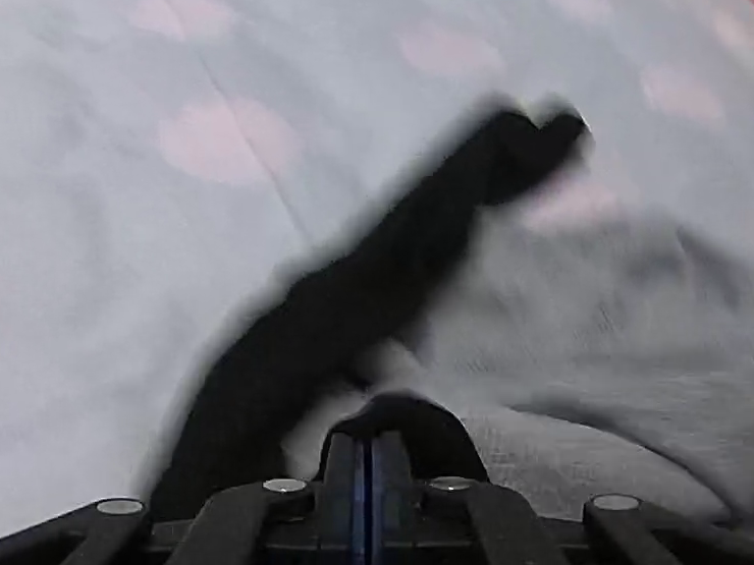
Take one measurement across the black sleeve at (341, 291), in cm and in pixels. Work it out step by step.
Real span ≈ 4.3 cm
Edge pixels: (316, 263), (388, 343)
Span in pixels = √((388 − 316)² + (343 − 263)²) = 108 px
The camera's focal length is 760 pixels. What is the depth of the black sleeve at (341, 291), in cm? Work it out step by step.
Distance = focal length × real span / span in pixels = 760 × 4.3 / 108 = 30.3 cm
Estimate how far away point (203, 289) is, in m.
0.313
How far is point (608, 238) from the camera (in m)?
0.359
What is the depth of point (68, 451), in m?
0.249
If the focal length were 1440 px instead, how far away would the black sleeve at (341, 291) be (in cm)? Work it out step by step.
Distance = focal length × real span / span in pixels = 1440 × 4.3 / 108 = 57.3 cm
